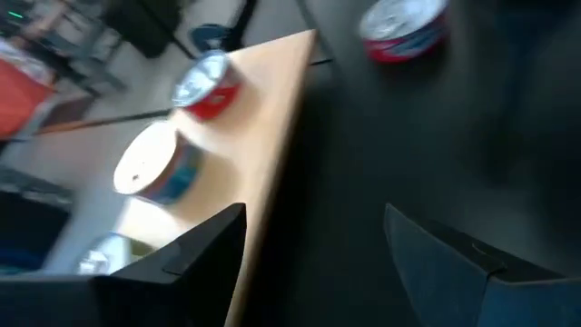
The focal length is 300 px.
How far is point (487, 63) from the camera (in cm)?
25.9
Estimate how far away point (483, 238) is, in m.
0.198
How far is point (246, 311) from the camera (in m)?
0.260
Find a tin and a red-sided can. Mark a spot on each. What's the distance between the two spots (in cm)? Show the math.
Tin: pixel (158, 166), depth ≈ 28.1 cm
Red-sided can: pixel (209, 86), depth ≈ 32.6 cm
Offset across the image ≈ 9.6 cm
Depth offset = 32.6 - 28.1 = 4.5 cm
Total distance = sqrt(offset across the image^2 + depth offset^2) = sqrt(9.6^2 + 4.5^2) = 10.6 cm
